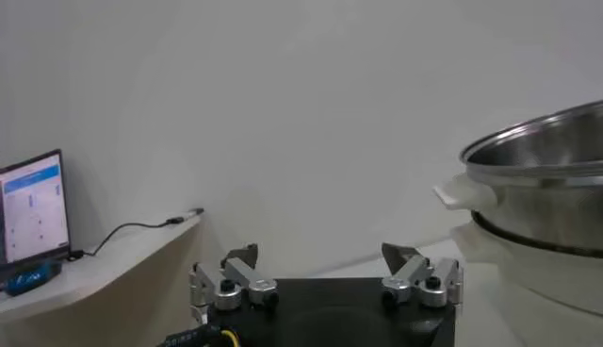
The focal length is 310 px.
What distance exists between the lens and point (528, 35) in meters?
0.57

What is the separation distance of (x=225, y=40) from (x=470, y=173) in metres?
0.55

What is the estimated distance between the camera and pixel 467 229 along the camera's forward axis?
36.0cm

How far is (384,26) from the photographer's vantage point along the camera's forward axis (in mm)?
607

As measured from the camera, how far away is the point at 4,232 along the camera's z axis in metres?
0.74

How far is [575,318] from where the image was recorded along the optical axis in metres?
0.26

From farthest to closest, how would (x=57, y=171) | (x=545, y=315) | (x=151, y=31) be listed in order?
1. (x=57, y=171)
2. (x=151, y=31)
3. (x=545, y=315)

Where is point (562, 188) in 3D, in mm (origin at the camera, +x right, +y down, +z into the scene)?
(195, 9, 230)

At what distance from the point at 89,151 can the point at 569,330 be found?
909mm

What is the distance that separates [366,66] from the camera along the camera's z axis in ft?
2.04

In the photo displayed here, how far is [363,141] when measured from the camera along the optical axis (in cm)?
64.8

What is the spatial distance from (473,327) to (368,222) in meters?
0.31

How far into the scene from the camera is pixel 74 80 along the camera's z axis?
2.352 ft

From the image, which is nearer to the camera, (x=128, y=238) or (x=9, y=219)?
(x=128, y=238)

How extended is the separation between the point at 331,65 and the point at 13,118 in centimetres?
78.7

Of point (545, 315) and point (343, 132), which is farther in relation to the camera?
point (343, 132)

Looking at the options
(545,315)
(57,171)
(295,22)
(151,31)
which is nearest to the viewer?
(545,315)

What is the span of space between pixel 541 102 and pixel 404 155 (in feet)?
0.90

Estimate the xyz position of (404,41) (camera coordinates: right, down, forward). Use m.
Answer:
(0.197, -0.266, 0.606)

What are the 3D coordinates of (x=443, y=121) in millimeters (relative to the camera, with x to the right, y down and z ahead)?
(279, -111, 620)

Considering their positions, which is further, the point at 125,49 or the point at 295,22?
the point at 125,49

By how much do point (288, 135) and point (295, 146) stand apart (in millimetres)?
28

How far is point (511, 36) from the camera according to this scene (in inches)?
22.76
